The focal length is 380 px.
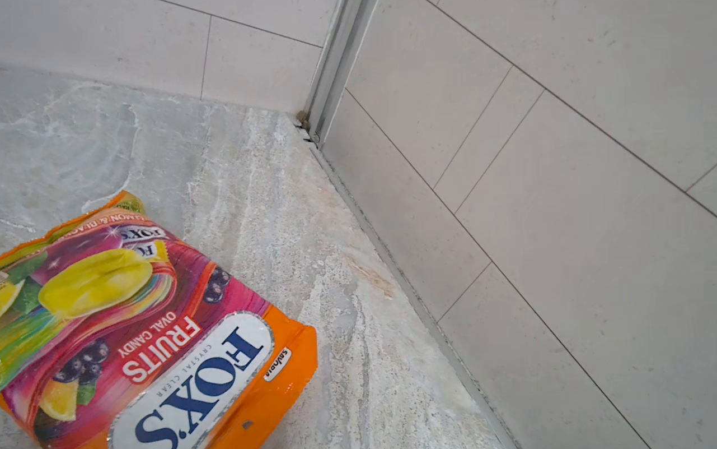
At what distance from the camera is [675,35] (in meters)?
0.279

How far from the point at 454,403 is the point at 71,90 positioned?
0.419m

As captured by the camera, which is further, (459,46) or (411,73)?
(411,73)

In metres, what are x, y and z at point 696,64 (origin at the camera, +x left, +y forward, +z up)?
(-0.206, 0.270, 0.088)

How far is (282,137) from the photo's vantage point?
1.491 feet

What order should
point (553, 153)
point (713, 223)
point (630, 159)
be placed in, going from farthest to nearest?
point (553, 153) → point (630, 159) → point (713, 223)

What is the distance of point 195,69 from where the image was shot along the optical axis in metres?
0.451

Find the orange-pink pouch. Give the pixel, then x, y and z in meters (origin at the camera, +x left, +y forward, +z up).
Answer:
(134, 356), at (0.108, 0.166, -0.059)

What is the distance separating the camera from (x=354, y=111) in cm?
51.3

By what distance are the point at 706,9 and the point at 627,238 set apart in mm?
131

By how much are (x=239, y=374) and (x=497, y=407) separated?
0.267 m

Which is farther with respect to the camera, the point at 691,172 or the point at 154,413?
the point at 691,172

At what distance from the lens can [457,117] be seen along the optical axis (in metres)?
0.398

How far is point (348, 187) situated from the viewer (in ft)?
1.710

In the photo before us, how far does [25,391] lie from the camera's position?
0.138 metres

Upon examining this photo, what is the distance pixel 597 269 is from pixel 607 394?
0.290 feet

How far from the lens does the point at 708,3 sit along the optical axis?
269 mm

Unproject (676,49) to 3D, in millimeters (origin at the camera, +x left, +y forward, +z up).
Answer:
(-199, 278, 100)
